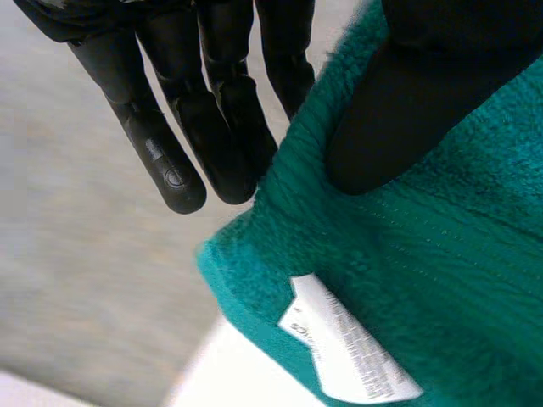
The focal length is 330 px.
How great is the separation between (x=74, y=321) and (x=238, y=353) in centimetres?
27.1

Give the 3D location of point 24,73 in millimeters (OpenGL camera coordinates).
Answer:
(-349, 187, -464)

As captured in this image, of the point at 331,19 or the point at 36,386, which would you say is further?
the point at 331,19

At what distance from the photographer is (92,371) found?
0.54 meters

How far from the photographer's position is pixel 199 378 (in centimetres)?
51.7

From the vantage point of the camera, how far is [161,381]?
1.888ft

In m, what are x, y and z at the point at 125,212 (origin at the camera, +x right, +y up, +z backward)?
(-0.233, -0.010, -0.528)

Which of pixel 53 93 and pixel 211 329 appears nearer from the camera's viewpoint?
pixel 53 93

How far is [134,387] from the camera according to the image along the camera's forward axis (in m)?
0.56

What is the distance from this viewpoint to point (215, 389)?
459 mm

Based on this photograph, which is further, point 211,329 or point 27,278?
point 211,329

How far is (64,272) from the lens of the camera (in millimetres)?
508

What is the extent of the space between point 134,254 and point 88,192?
0.12 metres

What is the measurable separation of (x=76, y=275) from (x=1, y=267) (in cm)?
9.8

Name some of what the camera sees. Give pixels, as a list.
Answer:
- white label (348, 343)

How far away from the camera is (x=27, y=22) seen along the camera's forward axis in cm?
46.1

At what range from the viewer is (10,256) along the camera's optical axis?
1.580 ft

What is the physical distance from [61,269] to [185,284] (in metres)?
0.19
